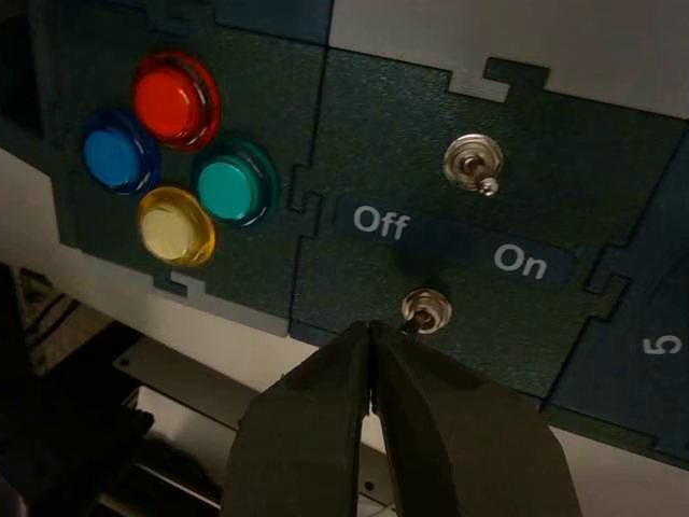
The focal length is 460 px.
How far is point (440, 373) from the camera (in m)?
0.097
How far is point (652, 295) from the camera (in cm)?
13.7
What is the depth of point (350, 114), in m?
0.143
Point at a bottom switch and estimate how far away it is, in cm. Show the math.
Pixel: (430, 308)
Edges: (401, 311), (452, 311)
Apparent size = 452 − 401 = 51 px
True size ≈ 1.8 cm
Depth = focal length × true size ÷ apparent size = 460 × 1.8 ÷ 51 = 16.2 cm
